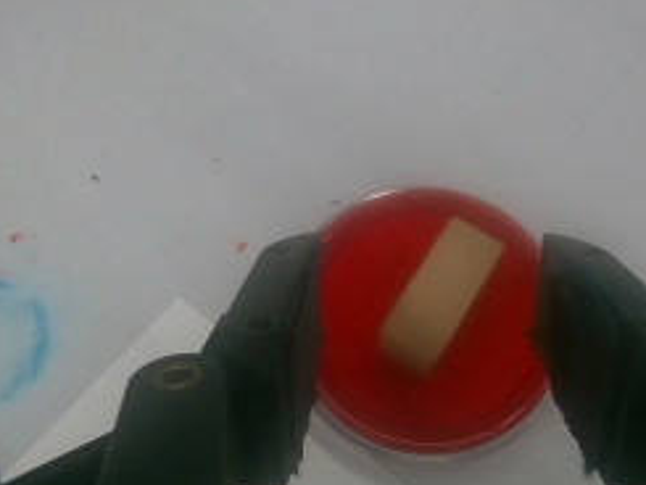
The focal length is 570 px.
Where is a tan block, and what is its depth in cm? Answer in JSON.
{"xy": [439, 293], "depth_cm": 13.6}
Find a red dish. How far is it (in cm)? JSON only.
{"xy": [428, 409], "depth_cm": 14.9}
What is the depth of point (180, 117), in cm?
19.8
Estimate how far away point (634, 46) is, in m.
0.213
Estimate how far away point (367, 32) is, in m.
0.213
